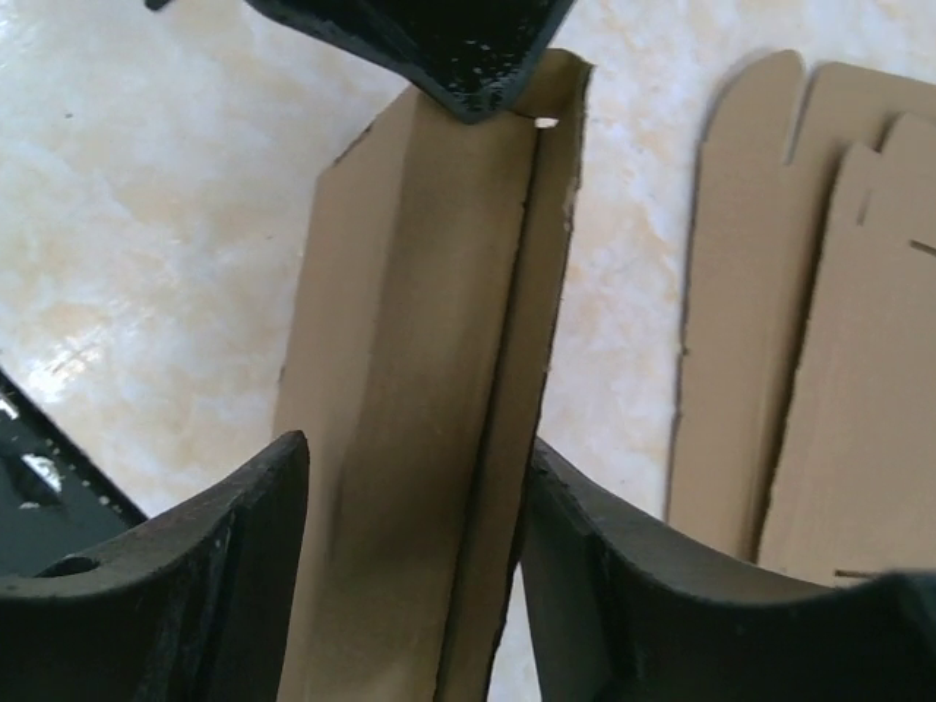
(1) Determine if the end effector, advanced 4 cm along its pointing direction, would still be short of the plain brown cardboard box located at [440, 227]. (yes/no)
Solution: No.
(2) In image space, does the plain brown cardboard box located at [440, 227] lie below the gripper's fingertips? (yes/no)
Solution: No.
